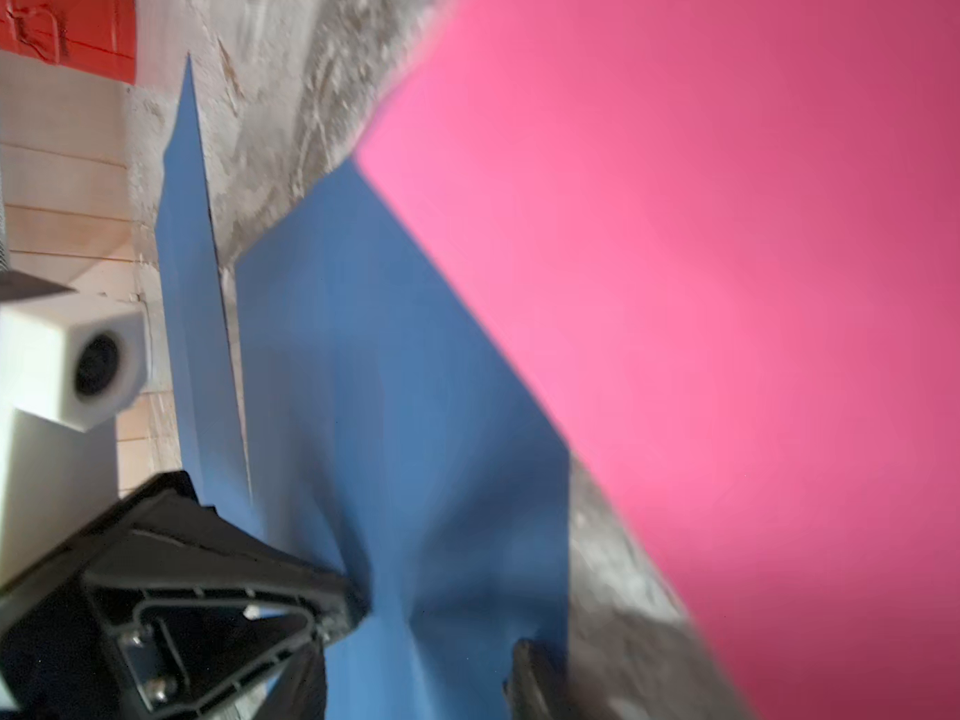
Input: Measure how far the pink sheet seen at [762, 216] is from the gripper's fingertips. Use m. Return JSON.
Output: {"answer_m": 0.092}
